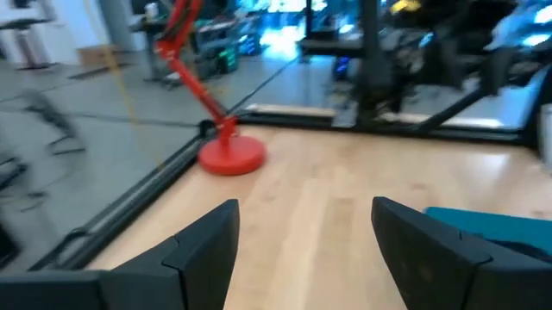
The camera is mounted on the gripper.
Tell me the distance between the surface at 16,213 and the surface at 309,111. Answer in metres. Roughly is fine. 1.95m
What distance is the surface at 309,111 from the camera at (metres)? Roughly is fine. 0.85m
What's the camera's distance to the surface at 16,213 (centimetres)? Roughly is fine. 169cm
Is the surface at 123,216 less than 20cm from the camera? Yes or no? no
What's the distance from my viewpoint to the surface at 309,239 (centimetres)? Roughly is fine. 41cm
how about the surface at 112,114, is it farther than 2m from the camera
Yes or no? yes
